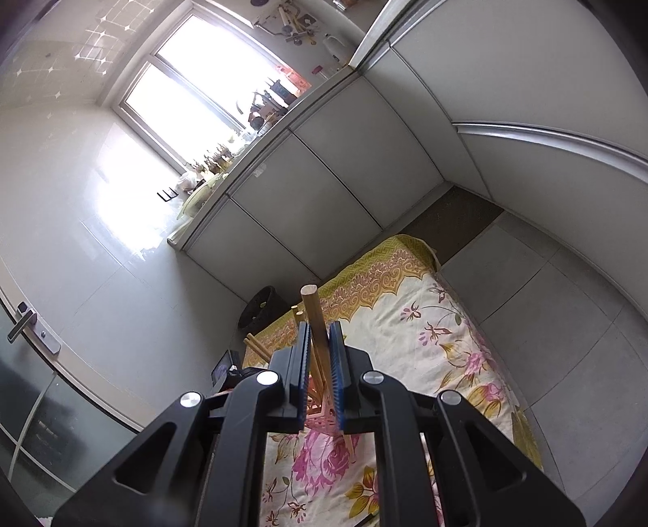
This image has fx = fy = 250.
Input: Give me the depth of point (x=151, y=101).
1. 128.3 cm
2. 185.4 cm
3. 88.8 cm
Output: 1
Input: Point (x=299, y=110) is how far from the camera?
1. 87.9 cm
2. 62.0 cm
Output: 1
Input: How far away does point (x=469, y=322) sit from the point where this was shot?
1. 63.7 cm
2. 35.0 cm
Output: 2
Input: Looking at this photo, what's the depth of point (x=467, y=163)?
1. 146.7 cm
2. 309.7 cm
3. 653.7 cm
4. 69.5 cm
Output: 4
Input: Is point (x=473, y=281) less than 45 cm from the camera?
1. No
2. Yes
Output: 1
Input: Estimate how far from the lens point (x=369, y=95) is.
1. 41.7 cm
2. 85.3 cm
3. 20.4 cm
Output: 2
